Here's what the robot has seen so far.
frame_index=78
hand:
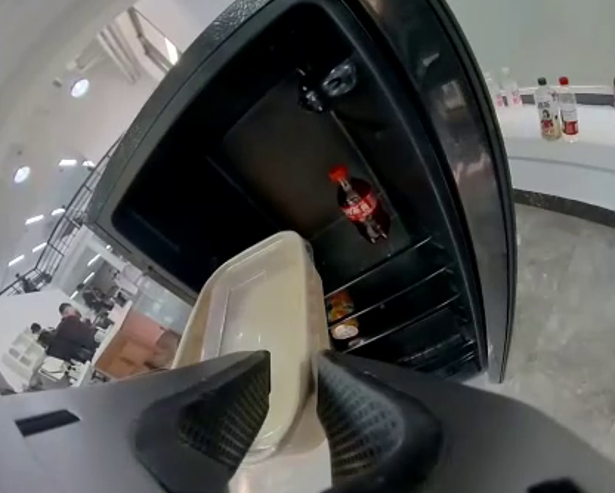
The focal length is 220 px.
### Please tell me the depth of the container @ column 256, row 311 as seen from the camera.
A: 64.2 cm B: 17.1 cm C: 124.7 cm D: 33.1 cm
B: 17.1 cm

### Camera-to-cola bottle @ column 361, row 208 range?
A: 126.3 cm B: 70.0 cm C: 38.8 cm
C: 38.8 cm

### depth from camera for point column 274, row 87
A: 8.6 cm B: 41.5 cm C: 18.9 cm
B: 41.5 cm

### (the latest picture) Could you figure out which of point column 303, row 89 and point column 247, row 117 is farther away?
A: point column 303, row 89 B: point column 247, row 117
B: point column 247, row 117

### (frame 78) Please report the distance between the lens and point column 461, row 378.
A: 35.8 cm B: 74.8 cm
B: 74.8 cm

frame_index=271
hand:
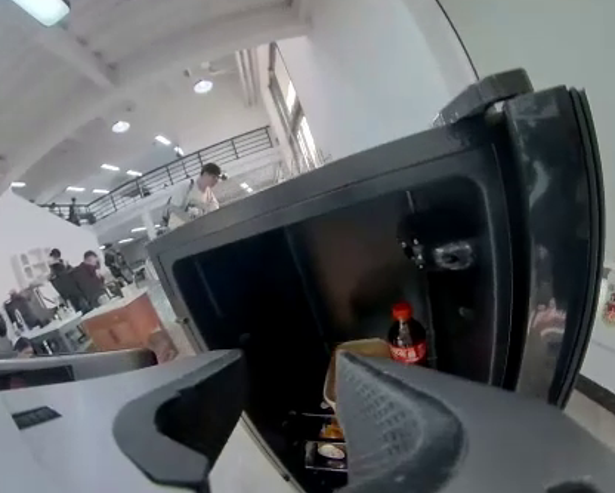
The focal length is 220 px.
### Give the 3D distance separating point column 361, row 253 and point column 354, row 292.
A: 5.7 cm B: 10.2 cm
B: 10.2 cm

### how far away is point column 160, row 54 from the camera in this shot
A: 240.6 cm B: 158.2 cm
B: 158.2 cm

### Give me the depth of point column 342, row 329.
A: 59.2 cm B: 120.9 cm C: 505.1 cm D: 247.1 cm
A: 59.2 cm

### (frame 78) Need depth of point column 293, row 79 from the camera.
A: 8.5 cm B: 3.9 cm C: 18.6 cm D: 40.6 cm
D: 40.6 cm

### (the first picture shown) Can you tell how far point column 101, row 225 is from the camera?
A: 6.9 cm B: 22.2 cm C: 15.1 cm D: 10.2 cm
B: 22.2 cm

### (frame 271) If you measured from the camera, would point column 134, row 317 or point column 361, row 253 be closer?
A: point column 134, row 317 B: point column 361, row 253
B: point column 361, row 253

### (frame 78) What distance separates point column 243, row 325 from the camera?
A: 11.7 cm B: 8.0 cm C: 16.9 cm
C: 16.9 cm

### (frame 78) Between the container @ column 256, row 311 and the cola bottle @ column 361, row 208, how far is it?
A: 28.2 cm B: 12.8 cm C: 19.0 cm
A: 28.2 cm

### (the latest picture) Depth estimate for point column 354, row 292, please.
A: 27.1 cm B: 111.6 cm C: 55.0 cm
C: 55.0 cm

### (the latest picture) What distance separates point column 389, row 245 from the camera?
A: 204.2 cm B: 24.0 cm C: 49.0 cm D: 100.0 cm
C: 49.0 cm

